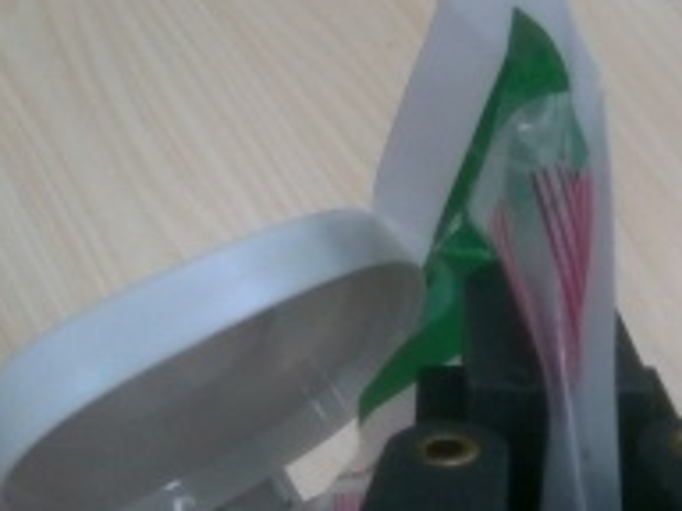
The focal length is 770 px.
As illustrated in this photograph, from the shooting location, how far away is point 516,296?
0.295 feet

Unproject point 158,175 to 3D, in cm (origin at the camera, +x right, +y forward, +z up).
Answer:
(-7.2, 32.5, 3.2)

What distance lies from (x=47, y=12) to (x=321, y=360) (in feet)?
0.926

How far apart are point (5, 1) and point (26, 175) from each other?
92 millimetres

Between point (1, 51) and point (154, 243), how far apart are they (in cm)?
11.1

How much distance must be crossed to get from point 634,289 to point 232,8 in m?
0.228

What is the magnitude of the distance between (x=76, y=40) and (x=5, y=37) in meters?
0.027

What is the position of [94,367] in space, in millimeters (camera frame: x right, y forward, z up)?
(-29, 99, -14)

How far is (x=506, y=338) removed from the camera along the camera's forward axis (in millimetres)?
85

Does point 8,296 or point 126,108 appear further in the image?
point 126,108

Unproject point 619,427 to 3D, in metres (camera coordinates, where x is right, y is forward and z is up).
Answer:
(0.028, 0.073, -0.017)

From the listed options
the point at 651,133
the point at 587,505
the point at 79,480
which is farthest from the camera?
the point at 651,133

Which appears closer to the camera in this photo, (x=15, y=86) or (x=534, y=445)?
(x=534, y=445)

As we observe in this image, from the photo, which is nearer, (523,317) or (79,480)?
(523,317)

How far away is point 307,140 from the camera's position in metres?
0.346

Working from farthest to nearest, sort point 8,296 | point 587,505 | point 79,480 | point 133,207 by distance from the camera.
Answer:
point 133,207 → point 8,296 → point 79,480 → point 587,505

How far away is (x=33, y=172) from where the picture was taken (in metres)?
0.318

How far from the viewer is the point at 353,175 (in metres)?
0.340

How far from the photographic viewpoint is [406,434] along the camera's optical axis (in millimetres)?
72

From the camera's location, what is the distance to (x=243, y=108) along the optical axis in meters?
0.349

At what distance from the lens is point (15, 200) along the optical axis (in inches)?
12.21

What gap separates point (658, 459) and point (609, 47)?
38.9 centimetres

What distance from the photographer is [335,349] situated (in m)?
0.132
